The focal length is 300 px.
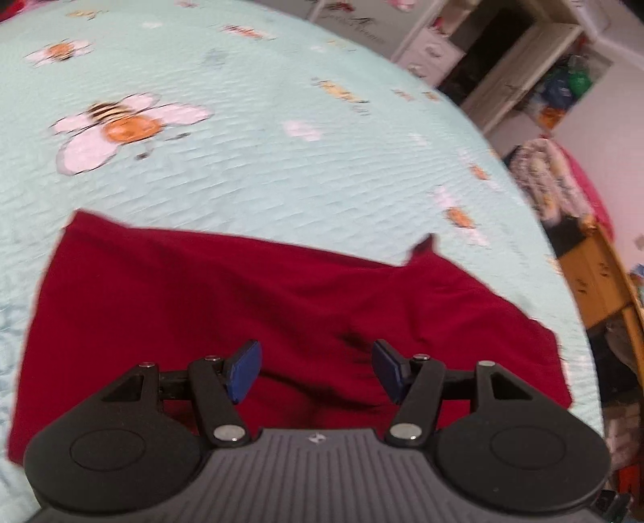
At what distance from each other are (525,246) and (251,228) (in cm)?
72.6

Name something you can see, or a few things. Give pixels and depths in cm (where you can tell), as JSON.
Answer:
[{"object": "mint-green quilted bedspread", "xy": [281, 161], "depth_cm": 34.2}, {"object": "wooden cabinet", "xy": [595, 277]}, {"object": "dark red garment", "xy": [241, 301], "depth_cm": 20.0}, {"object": "pale mint quilt", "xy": [306, 169], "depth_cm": 35.6}]

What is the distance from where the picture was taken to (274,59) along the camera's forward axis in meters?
0.54

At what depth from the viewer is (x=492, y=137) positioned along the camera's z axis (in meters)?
2.35

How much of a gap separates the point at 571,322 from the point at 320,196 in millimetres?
760

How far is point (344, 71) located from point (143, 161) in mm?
694

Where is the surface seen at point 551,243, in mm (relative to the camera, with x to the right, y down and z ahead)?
(1247, -148, 1223)

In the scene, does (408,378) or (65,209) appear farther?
(65,209)

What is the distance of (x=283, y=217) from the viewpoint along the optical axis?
0.29 meters

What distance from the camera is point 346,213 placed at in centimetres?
34.5

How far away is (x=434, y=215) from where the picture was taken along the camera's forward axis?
18.09 inches

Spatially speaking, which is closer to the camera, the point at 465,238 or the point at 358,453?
the point at 358,453

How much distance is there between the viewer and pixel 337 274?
0.26 metres

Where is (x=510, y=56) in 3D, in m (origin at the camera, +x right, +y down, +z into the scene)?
(2.084, -2.308, 2.044)

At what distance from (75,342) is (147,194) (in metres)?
0.15

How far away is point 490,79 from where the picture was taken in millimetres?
2333

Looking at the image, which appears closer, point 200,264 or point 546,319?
point 200,264

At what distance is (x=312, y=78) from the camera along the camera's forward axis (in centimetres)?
56.2
